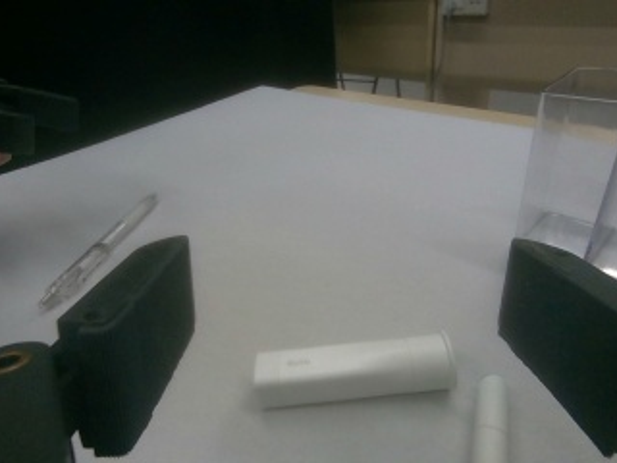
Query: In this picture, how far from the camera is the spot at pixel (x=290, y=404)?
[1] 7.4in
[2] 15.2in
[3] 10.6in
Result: 1
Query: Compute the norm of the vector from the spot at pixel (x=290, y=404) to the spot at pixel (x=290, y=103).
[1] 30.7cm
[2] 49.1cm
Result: 2
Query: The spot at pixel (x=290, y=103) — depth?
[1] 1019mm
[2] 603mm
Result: 2
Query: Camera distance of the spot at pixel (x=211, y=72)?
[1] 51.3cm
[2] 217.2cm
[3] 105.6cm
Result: 3
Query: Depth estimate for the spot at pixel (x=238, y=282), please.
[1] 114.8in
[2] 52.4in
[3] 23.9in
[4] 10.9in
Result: 4
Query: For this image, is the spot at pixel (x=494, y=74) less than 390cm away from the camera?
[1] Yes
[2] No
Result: 1
